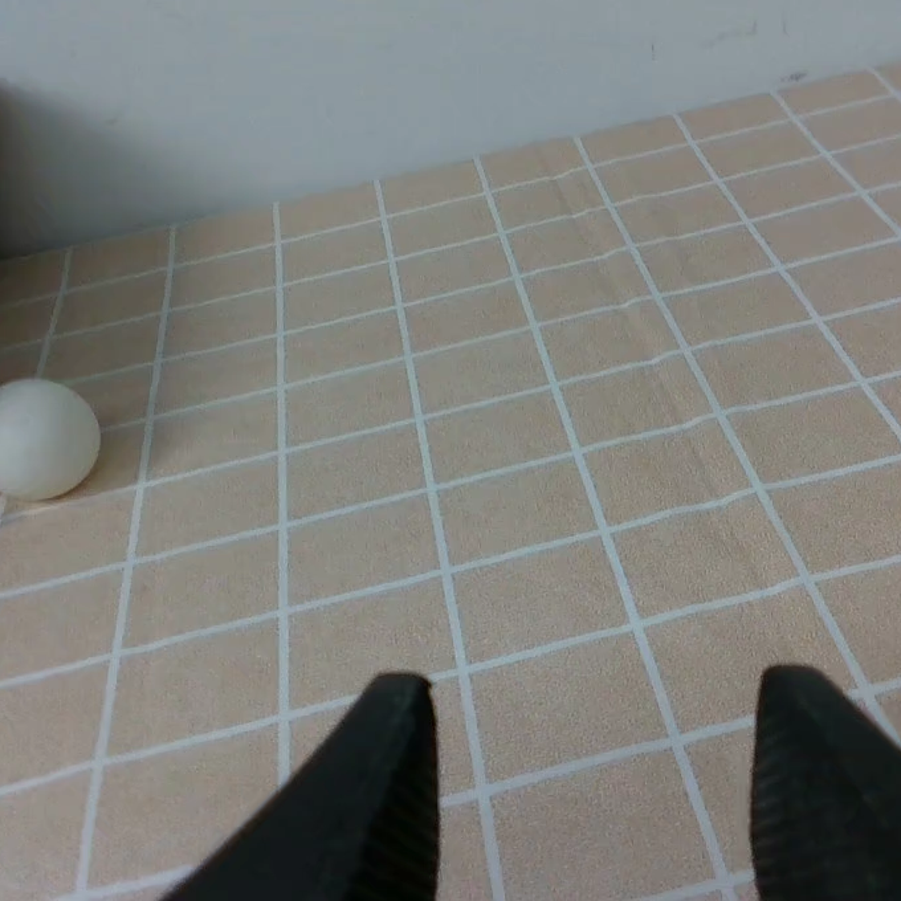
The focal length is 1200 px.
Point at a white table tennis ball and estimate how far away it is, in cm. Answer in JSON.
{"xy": [32, 435], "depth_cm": 38.8}
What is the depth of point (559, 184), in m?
0.541
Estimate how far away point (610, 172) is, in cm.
54.1
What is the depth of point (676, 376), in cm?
41.1
